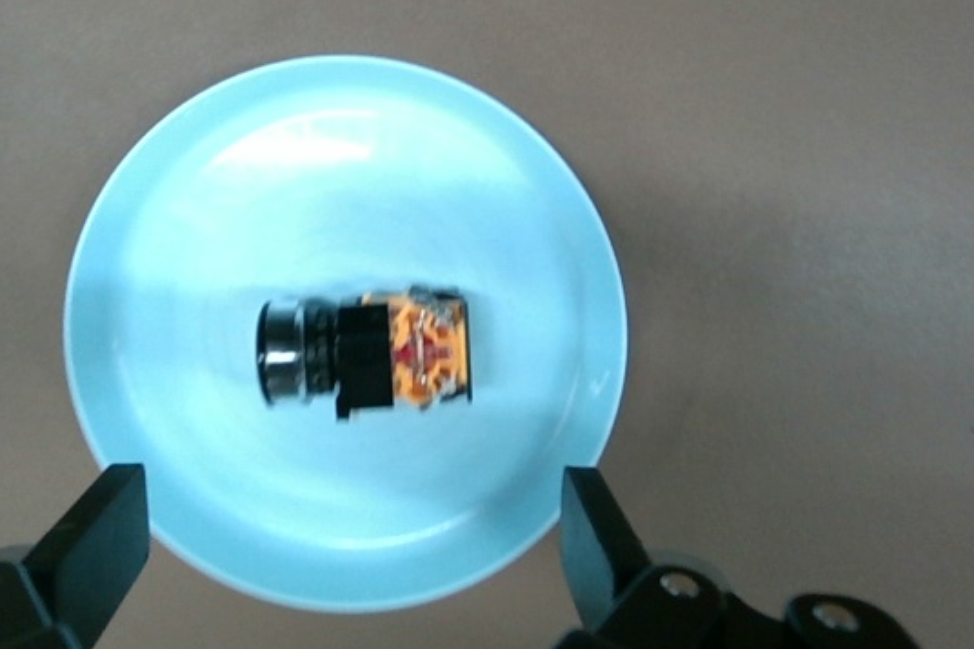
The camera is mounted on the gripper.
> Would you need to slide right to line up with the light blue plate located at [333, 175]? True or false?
False.
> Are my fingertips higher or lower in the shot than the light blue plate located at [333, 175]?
Lower.
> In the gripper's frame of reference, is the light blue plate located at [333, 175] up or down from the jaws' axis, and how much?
Up: 7.7 cm.
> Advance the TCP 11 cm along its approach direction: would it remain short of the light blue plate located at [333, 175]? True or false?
False.
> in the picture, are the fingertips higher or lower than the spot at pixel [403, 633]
Higher.
